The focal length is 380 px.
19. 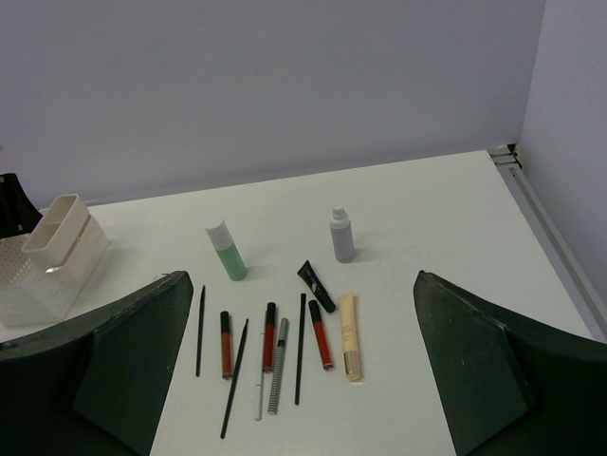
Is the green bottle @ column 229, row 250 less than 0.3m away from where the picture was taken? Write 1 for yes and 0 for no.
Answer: 0
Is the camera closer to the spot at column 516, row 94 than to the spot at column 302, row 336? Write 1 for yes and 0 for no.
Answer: 0
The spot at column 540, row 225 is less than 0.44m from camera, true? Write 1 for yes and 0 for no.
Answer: 0
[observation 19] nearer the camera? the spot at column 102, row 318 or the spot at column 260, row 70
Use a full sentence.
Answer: Of the spot at column 102, row 318 and the spot at column 260, row 70, the shallower in depth is the spot at column 102, row 318.
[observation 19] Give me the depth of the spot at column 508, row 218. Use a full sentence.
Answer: The camera depth at the spot at column 508, row 218 is 0.574m.
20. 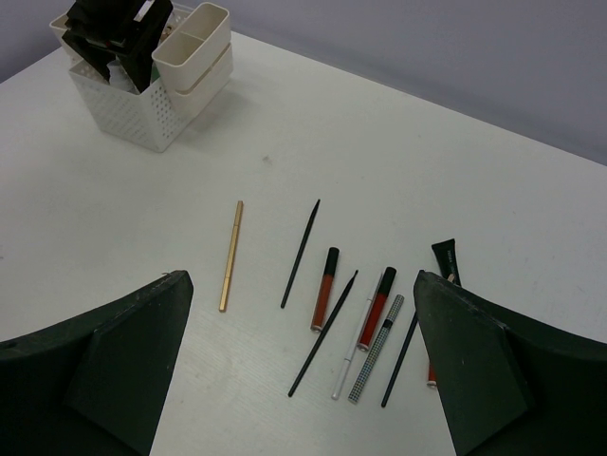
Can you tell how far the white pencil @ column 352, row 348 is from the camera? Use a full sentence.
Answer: The white pencil @ column 352, row 348 sits 0.395m from the camera.
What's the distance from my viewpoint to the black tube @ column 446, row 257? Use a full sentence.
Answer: The depth of the black tube @ column 446, row 257 is 0.447m.
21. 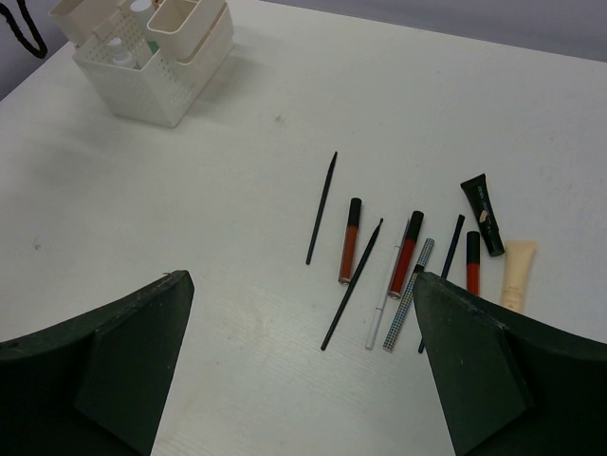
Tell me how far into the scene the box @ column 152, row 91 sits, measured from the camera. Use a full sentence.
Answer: The camera's distance to the box @ column 152, row 91 comes out to 0.482m.
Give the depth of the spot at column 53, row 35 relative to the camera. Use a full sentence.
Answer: The camera sees the spot at column 53, row 35 at a depth of 0.690m.
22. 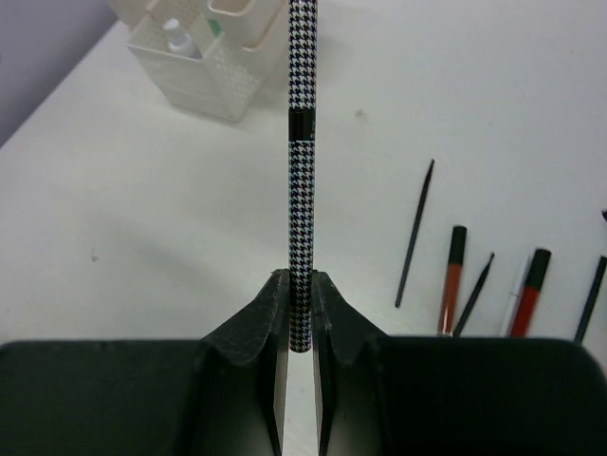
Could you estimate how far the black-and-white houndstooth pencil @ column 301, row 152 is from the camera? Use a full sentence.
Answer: In this image, the depth of the black-and-white houndstooth pencil @ column 301, row 152 is roughly 0.132m.
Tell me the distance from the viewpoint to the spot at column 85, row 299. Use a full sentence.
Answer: The z-distance from the camera to the spot at column 85, row 299 is 0.415m.
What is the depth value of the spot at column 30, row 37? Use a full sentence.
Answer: The range from the camera to the spot at column 30, row 37 is 0.561m.
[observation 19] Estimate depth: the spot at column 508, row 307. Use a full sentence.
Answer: The photo places the spot at column 508, row 307 at a depth of 0.464m.
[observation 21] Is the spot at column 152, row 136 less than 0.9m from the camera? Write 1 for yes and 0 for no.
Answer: 1
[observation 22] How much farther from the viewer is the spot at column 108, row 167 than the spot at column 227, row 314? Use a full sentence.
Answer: The front-to-back separation from the spot at column 227, row 314 back to the spot at column 108, row 167 is 0.120m.
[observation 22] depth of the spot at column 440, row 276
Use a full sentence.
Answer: Measured from the camera, the spot at column 440, row 276 is 0.342m away.
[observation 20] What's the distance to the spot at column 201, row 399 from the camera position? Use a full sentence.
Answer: Along the camera's viewing axis, the spot at column 201, row 399 is 0.365m out.
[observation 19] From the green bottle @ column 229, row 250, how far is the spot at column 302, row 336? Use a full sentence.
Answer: The distance of the green bottle @ column 229, row 250 from the spot at column 302, row 336 is about 0.171m.
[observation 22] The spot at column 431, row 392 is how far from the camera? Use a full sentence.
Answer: Along the camera's viewing axis, the spot at column 431, row 392 is 0.031m out.
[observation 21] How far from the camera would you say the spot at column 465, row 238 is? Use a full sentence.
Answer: The spot at column 465, row 238 sits 0.404m from the camera.
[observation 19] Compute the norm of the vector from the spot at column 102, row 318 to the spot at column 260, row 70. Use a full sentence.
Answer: The actual distance between the spot at column 102, row 318 and the spot at column 260, row 70 is close to 0.659m.
